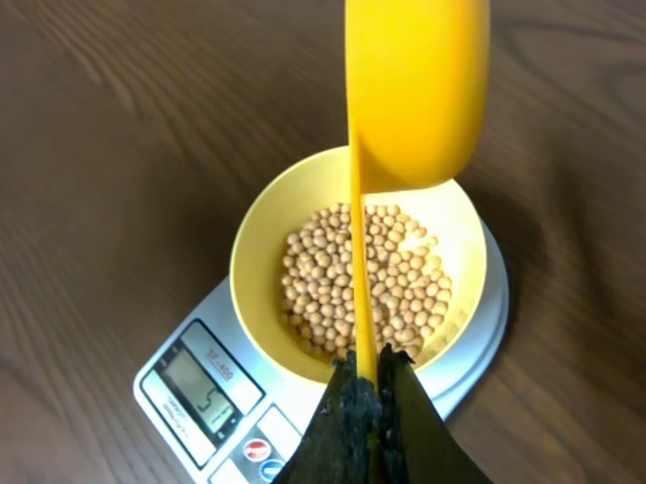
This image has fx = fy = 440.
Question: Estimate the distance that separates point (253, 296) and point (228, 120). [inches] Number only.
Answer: 7.9

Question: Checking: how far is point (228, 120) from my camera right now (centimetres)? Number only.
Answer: 36.5

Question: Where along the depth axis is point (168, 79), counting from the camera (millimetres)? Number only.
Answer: 402

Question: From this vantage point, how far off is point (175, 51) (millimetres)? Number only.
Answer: 416

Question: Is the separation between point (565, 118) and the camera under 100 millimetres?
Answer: No.

